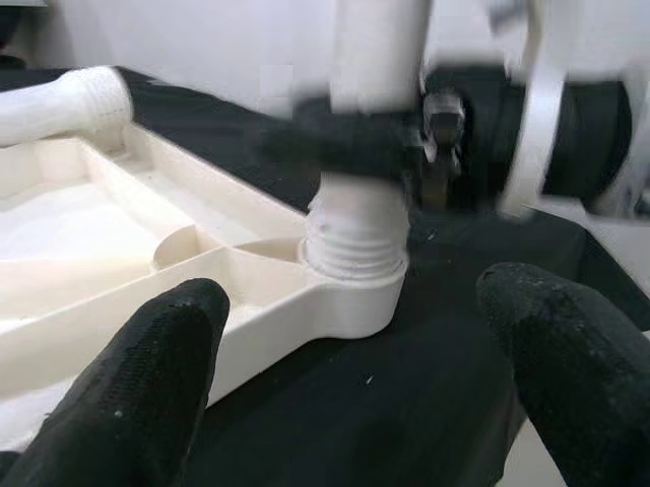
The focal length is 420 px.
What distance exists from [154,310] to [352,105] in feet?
0.364

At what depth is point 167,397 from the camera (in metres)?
0.068

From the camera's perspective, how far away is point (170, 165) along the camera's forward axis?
0.376m

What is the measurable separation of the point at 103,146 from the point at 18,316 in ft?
0.760

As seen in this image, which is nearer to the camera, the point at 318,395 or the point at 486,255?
the point at 318,395

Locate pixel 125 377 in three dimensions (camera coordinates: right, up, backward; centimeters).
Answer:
(-3.1, -2.0, -6.3)

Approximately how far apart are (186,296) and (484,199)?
0.116 metres

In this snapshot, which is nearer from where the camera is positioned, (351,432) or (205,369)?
(205,369)

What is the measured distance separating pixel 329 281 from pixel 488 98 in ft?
0.365

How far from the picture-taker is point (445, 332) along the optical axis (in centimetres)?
24.3

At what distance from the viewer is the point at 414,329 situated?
0.798 ft

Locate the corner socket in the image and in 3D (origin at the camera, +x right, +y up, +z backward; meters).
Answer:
[355,285], at (0.014, -0.022, -0.213)

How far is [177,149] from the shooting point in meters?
0.360

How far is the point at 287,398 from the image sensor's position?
198 mm

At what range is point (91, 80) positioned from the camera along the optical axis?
35.5cm

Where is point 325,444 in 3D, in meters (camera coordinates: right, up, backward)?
(-0.002, -0.088, -0.181)

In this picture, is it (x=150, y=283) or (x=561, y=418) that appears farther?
(x=150, y=283)

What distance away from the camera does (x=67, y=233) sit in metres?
0.302
